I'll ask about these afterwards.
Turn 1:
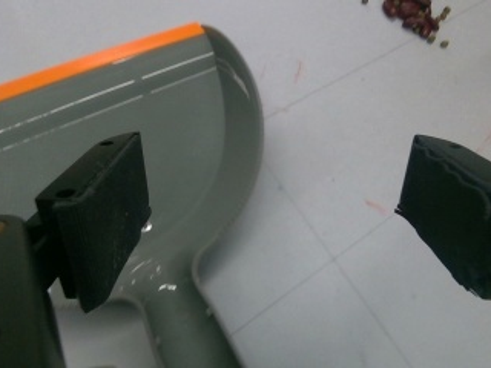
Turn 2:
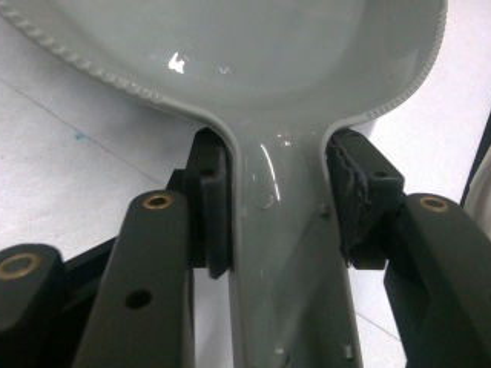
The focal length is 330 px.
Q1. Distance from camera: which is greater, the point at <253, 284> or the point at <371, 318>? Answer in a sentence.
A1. Of the point at <253, 284> and the point at <371, 318>, the one farther from the camera is the point at <371, 318>.

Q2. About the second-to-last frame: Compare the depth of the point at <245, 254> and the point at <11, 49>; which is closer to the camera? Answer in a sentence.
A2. The point at <245, 254> and the point at <11, 49> differ in depth, and the closer of them is the point at <245, 254>.

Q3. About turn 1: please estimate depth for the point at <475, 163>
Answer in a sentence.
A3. Measured from the camera, the point at <475, 163> is 3.2 in away.

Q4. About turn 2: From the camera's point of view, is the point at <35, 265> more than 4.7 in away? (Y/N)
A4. N

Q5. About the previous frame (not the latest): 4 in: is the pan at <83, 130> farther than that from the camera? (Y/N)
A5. Y

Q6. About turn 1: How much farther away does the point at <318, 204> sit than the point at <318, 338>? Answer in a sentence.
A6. The additional distance from the camera to the point at <318, 204>, beyond the point at <318, 338>, is 1.0 in.

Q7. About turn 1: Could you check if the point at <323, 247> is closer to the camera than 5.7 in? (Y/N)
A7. N

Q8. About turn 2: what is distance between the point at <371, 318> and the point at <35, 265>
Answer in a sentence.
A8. The actual distance between the point at <371, 318> and the point at <35, 265> is close to 5.0 in.

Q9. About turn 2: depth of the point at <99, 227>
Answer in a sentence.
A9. From the lens, the point at <99, 227> is about 4.2 in away.

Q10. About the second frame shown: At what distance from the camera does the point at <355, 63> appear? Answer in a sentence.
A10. From where the picture was taken, the point at <355, 63> is about 5.3 in away.

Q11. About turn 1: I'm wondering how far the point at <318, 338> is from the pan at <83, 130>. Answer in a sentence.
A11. The estimated distance from the point at <318, 338> to the pan at <83, 130> is 6.8 in.

